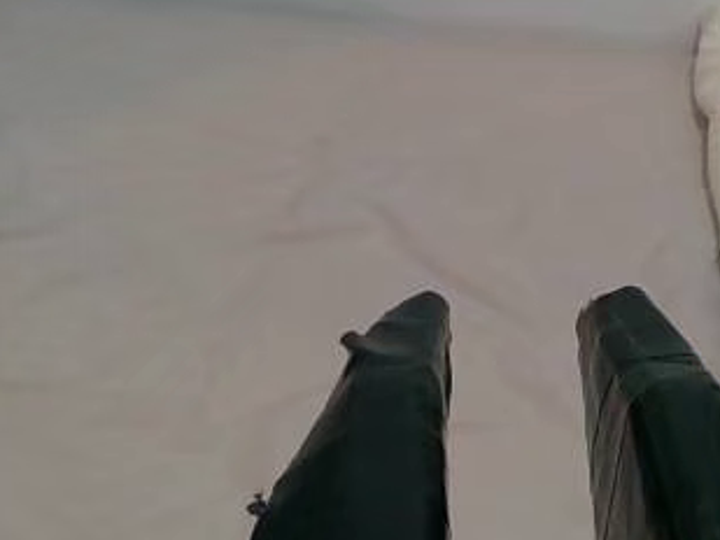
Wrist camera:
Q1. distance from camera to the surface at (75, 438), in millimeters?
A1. The depth is 550 millimeters.

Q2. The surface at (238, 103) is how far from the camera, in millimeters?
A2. Its depth is about 858 millimeters.

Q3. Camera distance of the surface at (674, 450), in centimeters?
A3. Somewhere near 7.2 centimeters.

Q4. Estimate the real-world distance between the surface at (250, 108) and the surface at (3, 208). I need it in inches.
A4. They're about 9.0 inches apart.

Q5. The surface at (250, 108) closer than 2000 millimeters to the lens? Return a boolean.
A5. True

